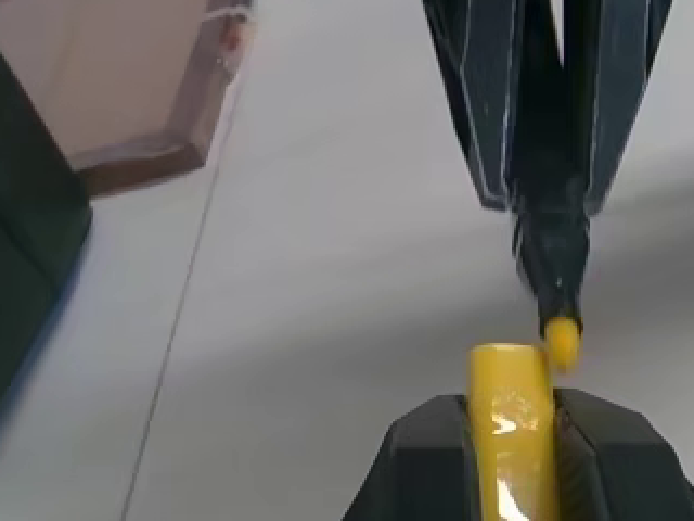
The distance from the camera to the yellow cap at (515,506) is 8.3 centimeters.
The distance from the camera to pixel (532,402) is 9.0 centimeters.
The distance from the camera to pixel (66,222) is 39.6 centimeters.
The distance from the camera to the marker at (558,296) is 10.3 centimeters.
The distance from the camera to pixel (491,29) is 11.6 centimeters.
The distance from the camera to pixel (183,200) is 42.6 centimeters.
